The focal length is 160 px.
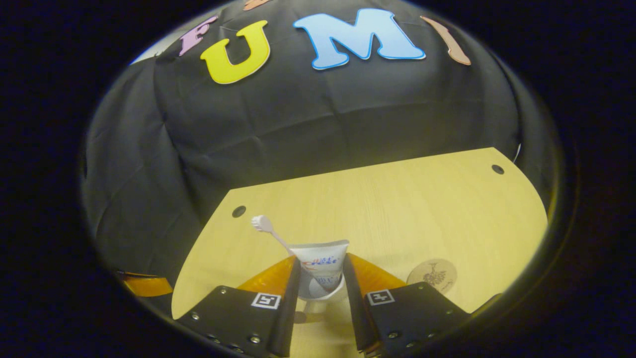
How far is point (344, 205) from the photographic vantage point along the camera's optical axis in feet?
1.204

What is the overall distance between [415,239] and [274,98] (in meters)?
0.551

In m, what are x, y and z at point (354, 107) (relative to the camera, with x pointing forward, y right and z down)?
(0.409, 0.106, -0.252)

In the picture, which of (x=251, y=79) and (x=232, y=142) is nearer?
(x=251, y=79)

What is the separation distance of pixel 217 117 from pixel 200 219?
550 mm

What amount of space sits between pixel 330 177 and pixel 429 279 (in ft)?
1.334

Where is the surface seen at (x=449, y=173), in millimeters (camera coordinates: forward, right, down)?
(336, 367, -32)

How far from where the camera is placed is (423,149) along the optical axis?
0.445 meters

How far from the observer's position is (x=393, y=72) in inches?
12.29

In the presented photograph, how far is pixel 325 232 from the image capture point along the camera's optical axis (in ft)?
1.024

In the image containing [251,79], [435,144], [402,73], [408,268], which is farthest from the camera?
[435,144]

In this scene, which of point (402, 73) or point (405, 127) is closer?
point (402, 73)

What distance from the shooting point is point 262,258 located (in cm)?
29.5

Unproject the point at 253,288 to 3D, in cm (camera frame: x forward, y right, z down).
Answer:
(7.7, -4.3, 7.9)

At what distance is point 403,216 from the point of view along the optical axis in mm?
285

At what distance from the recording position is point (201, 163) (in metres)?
0.604

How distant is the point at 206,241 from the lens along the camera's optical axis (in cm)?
38.2

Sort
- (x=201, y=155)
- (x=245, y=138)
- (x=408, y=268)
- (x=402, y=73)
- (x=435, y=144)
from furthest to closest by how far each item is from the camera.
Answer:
1. (x=201, y=155)
2. (x=245, y=138)
3. (x=435, y=144)
4. (x=402, y=73)
5. (x=408, y=268)

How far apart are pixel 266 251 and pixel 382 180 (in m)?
0.353

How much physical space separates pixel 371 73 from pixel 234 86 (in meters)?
0.445

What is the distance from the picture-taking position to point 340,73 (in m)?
0.351

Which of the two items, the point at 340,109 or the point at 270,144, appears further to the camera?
the point at 270,144

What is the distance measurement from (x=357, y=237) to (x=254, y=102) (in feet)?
1.732
